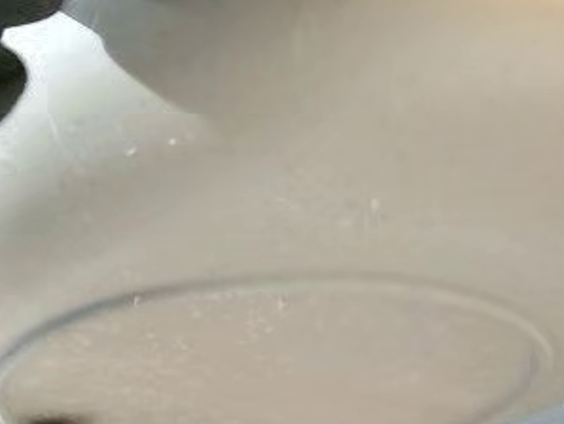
Tell me how far into the scene the point at (305, 205) sits, measured from the camera. [cm] Around 10 centimetres.
Tell me how far into the scene the point at (563, 171) sits, measured from the camera. [cm] Around 11 centimetres.
Tell me how far into the scene the point at (112, 125) sits, measured from the camera. [cm] Around 9 centimetres.
Tell me how far into the scene the point at (176, 294) sits, measured from the camera. [cm] Around 12 centimetres.
Tell me how far into the scene the point at (10, 341) sits, measured from the camera. [cm] Around 13 centimetres.
Tell me how far into the scene the point at (86, 247) sits, measured from the camera. [cm] Around 11 centimetres.
How far away does the point at (544, 72) sit from the point where this was shot in cm? Around 10 centimetres.
Measure the point at (305, 205) to the point at (86, 247), straight line. [cm] Around 4 centimetres.
